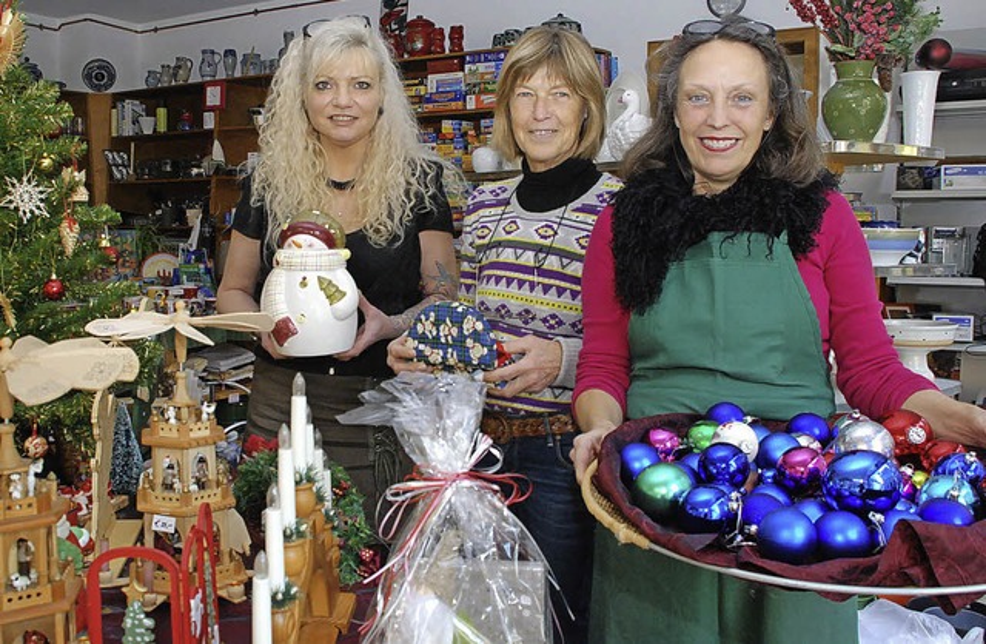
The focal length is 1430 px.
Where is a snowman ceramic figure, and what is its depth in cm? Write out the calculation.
Location: (311, 288)
Opposite edges: (310, 213), (313, 355)
Apparent size = sqrt((313 - 310)^2 + (355 - 213)^2) = 142 px
Real size ≈ 19.7 cm
Depth = focal length * real size / apparent size = 1430 * 19.7 / 142 = 198.4 cm
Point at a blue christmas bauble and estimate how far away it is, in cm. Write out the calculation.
Location: (861, 483)
Opposite edges: (821, 481), (900, 483)
Apparent size = sqrt((900 - 821)^2 + (483 - 481)^2) = 79 px
Real size ≈ 8.4 cm
Depth = focal length * real size / apparent size = 1430 * 8.4 / 79 = 152.1 cm
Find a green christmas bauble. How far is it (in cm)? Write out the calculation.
Location: (661, 490)
Opposite edges: (644, 510), (681, 466)
Apparent size = sqrt((681 - 644)^2 + (510 - 466)^2) = 57 px
Real size ≈ 6.3 cm
Depth = focal length * real size / apparent size = 1430 * 6.3 / 57 = 158.1 cm
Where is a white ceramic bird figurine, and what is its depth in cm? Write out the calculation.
Location: (626, 125)
Opposite edges: (615, 159), (638, 94)
Apparent size = sqrt((638 - 615)^2 + (159 - 94)^2) = 69 px
Real size ≈ 14.4 cm
Depth = focal length * real size / apparent size = 1430 * 14.4 / 69 = 298.4 cm
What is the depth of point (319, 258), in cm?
197.1
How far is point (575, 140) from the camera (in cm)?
207.1
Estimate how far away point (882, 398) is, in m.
1.796
